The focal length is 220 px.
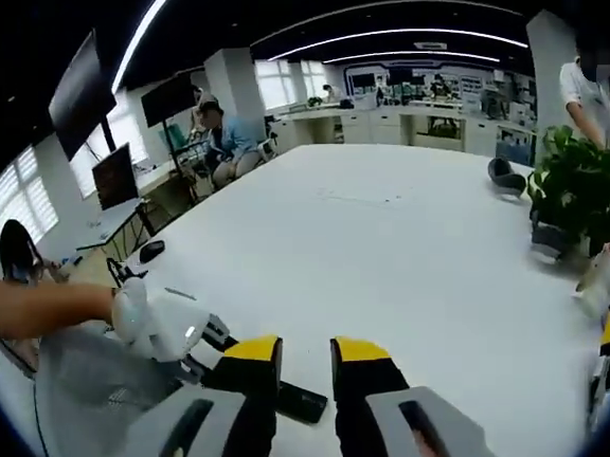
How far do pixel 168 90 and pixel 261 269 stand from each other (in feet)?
6.480

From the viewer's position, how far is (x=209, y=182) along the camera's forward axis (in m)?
2.300

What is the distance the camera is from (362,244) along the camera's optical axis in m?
0.443

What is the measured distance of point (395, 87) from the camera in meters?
3.610

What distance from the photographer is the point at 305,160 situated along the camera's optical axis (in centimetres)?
102.5

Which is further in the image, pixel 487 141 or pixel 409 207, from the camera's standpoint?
pixel 487 141

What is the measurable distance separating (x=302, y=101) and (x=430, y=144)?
322.7cm

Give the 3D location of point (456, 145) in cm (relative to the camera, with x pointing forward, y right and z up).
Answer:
(287.2, 247.9, 140.1)

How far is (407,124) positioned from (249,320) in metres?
2.870

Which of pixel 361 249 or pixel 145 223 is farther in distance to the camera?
pixel 145 223

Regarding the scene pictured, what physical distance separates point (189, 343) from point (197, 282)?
1.096 ft

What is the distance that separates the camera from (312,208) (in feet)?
1.990

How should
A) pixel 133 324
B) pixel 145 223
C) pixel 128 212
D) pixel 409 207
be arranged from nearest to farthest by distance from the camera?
pixel 133 324, pixel 409 207, pixel 128 212, pixel 145 223

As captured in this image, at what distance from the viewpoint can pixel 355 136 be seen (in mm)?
2577

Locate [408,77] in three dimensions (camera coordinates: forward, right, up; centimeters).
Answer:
(337.9, 204.2, 305.7)

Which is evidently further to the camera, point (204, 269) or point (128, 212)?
point (128, 212)

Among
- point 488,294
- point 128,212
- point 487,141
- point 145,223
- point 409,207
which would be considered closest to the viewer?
point 488,294

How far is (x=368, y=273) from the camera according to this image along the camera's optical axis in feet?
1.232

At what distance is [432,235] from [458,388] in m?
0.319

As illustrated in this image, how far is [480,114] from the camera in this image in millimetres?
1854

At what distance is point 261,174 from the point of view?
0.984m

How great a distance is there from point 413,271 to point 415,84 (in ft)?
15.506

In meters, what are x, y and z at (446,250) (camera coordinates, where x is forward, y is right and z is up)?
(0.375, 0.277, -0.040)
